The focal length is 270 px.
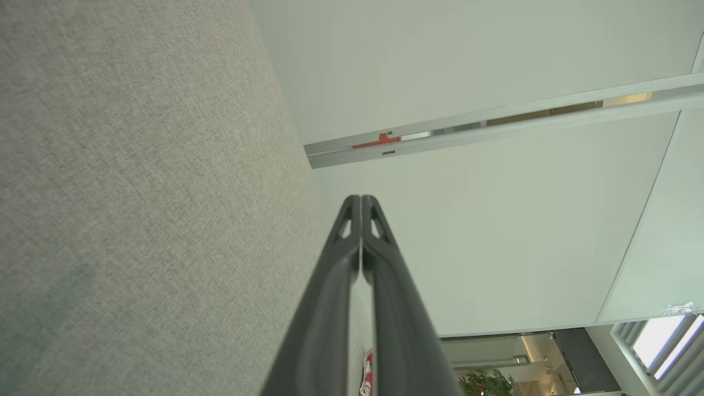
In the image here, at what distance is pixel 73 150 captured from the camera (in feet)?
0.404

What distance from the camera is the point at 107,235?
0.435 ft

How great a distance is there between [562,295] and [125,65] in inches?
51.96

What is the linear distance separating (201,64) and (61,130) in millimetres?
125

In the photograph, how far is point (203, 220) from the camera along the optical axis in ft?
0.634

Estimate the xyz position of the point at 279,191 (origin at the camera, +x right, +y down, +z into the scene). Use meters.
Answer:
(-0.085, 0.004, 0.311)

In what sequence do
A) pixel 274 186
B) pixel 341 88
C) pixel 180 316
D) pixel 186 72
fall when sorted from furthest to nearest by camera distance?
1. pixel 341 88
2. pixel 274 186
3. pixel 186 72
4. pixel 180 316

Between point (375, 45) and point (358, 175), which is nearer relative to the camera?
point (375, 45)

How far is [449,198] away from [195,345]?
0.750 metres

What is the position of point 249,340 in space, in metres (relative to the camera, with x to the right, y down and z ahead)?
(-0.086, 0.128, 0.221)

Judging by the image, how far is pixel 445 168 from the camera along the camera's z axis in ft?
2.486

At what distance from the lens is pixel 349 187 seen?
81.5cm

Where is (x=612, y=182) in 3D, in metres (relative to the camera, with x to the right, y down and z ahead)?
(0.747, -0.015, 0.739)

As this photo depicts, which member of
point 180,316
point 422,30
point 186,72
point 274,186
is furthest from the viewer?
point 422,30

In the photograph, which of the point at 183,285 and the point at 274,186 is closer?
the point at 183,285

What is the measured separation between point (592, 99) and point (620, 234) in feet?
1.622

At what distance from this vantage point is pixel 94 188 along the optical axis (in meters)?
0.130

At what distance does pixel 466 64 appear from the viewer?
624mm

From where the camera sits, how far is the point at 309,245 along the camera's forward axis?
367 mm

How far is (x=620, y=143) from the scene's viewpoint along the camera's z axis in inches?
26.88

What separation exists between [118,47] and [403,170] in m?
0.684

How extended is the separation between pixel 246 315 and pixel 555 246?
993 mm
